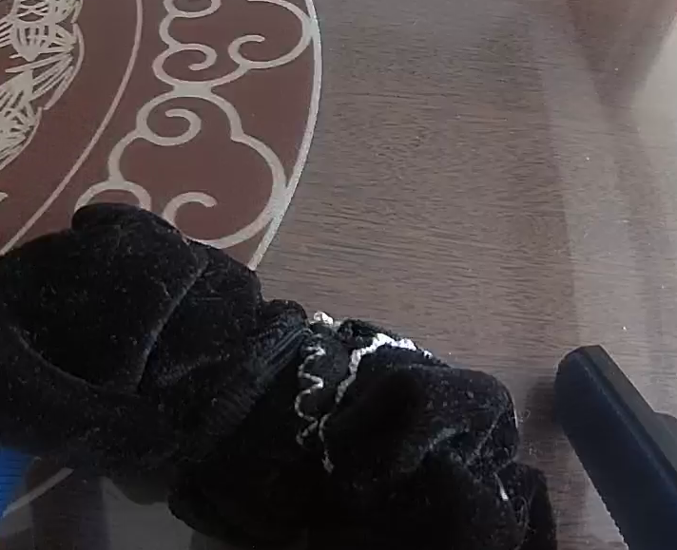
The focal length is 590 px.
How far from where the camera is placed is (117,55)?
15.7 cm

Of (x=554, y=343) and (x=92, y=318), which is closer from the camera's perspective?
(x=92, y=318)

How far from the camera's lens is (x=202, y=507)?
0.096m

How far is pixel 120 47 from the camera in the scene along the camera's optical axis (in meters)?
0.159

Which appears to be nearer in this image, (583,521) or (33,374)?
(33,374)

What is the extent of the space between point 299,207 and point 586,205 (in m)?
0.073

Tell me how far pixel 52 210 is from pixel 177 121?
4.1 centimetres

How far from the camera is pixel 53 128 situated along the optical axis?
0.144m

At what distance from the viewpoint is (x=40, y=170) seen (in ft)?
0.450

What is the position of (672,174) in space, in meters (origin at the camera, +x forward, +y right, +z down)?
(0.147, 0.096, -0.025)

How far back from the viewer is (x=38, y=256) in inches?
3.39

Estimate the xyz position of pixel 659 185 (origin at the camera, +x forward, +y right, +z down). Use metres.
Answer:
(0.145, 0.090, -0.022)

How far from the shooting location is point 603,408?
94mm

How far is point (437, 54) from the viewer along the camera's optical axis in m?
0.163

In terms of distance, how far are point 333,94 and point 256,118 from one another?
0.022 metres

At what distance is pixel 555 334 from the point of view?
4.89 inches

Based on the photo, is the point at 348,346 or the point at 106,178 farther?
the point at 106,178

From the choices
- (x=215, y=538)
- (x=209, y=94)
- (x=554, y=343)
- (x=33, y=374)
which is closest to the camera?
(x=33, y=374)

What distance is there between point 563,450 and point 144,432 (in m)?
0.082

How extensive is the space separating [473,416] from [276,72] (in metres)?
0.112

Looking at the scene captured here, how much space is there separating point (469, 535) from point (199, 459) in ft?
0.140

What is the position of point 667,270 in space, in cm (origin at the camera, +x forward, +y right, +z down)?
(13.3, 8.4, 0.2)

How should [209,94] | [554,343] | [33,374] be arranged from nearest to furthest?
1. [33,374]
2. [554,343]
3. [209,94]
